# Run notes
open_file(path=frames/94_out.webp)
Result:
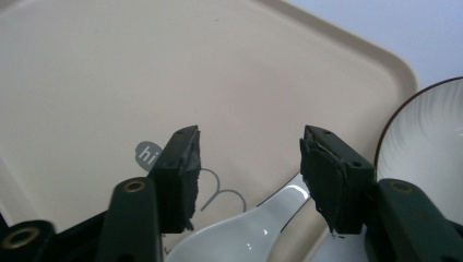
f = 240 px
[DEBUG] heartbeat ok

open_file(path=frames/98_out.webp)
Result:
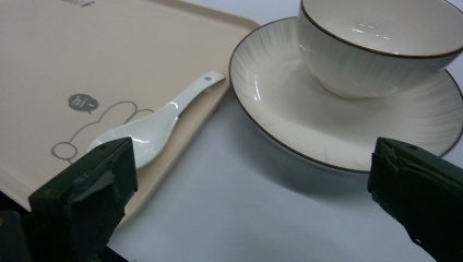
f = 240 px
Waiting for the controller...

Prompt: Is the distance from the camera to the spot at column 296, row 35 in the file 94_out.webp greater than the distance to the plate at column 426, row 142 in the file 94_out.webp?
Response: Yes

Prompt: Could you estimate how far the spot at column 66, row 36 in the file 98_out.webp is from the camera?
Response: ~10.9 inches

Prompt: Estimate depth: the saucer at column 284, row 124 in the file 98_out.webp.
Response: ~7.6 inches

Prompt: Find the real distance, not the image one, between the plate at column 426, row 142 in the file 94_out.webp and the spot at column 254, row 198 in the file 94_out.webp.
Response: ~4.5 inches

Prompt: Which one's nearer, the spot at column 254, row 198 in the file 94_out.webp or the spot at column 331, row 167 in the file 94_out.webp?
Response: The spot at column 331, row 167 in the file 94_out.webp

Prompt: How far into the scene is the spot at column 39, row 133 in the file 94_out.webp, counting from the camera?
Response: ~7.2 inches

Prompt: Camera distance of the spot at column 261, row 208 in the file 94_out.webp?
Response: ~5.3 inches

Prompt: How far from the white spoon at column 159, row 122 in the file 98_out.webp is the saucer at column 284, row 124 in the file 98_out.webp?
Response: ~3.9 inches

